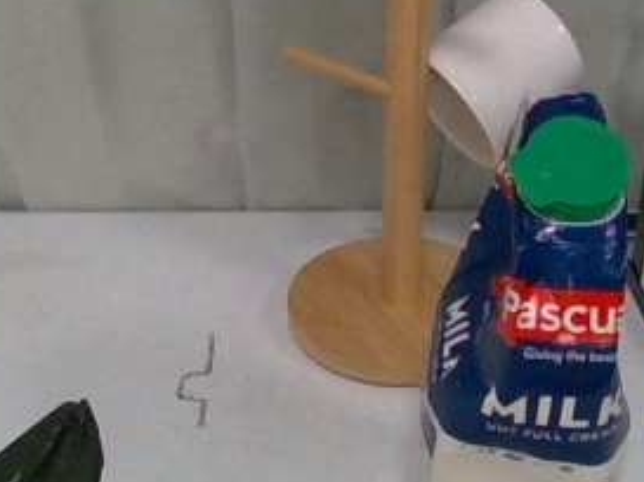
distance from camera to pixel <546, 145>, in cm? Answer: 26 cm
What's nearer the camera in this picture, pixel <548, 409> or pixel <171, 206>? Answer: pixel <548, 409>
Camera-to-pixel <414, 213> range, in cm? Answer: 48 cm
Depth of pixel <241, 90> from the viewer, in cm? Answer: 55 cm
